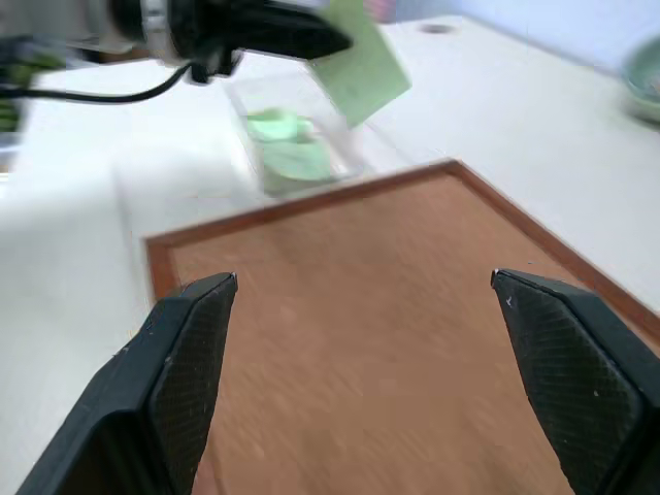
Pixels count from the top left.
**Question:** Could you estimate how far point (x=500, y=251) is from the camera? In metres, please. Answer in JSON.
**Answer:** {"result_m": 0.303}

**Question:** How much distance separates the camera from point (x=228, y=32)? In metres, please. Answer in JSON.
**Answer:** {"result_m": 0.232}

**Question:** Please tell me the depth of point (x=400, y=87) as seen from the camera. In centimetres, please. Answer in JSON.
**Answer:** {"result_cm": 26.7}

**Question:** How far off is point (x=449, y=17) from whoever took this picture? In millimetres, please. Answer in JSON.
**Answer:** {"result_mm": 852}

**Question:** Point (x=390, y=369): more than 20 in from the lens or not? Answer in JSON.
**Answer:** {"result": false}

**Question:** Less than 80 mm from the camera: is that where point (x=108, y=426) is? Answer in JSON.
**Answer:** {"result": true}

